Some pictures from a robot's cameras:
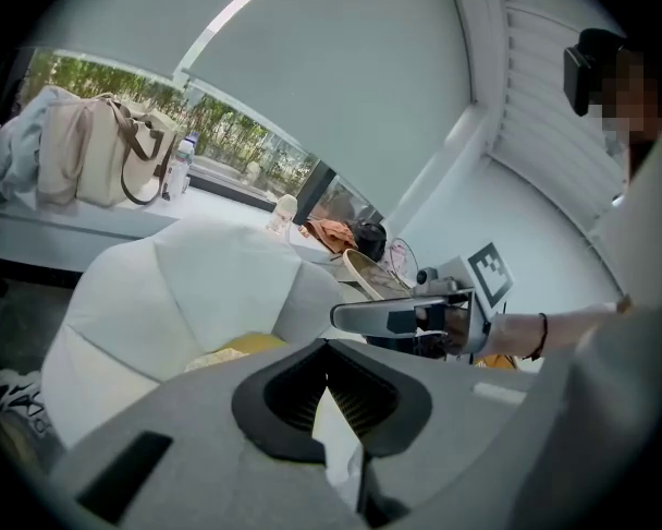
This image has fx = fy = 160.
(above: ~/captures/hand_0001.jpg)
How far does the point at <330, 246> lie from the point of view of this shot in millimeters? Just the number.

1048

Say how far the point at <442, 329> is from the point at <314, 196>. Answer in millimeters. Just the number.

970

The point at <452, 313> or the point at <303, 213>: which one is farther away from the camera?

point at <303, 213>

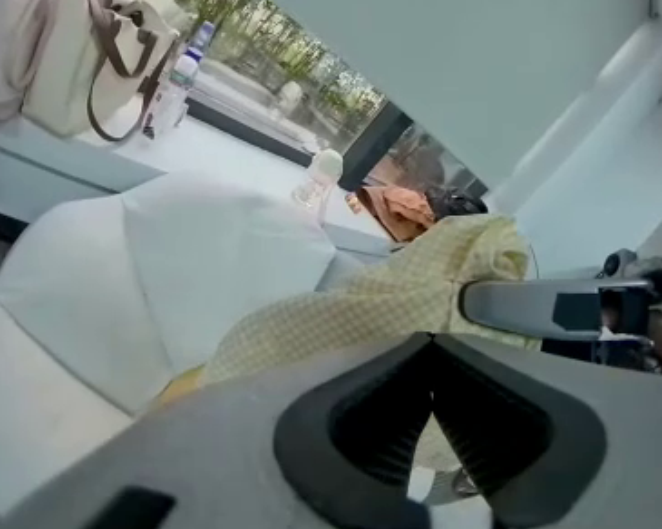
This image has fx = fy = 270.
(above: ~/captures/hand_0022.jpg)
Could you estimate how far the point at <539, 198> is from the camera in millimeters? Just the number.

1343

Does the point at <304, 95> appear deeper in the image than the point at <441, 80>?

Yes

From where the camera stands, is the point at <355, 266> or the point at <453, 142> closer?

point at <355, 266>

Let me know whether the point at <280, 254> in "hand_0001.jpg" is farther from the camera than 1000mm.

No

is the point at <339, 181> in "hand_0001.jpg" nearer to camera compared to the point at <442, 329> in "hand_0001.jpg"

No

